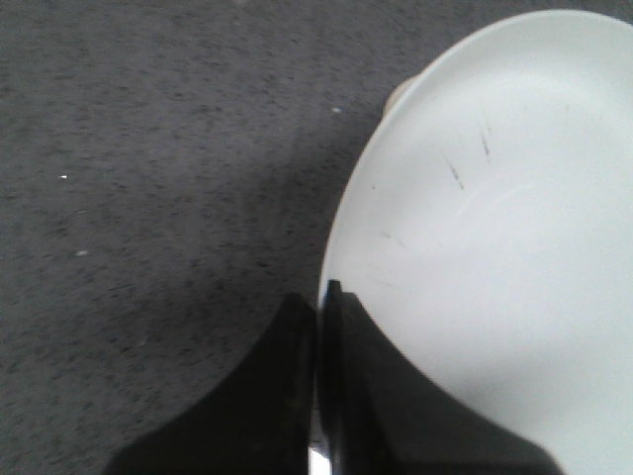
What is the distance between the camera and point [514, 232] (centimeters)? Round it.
17 cm
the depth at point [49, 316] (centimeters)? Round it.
24 cm
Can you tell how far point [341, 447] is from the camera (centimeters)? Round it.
8 cm
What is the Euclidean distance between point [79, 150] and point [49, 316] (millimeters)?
88 mm
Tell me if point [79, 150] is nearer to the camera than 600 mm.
Yep
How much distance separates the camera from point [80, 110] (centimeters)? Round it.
27 cm
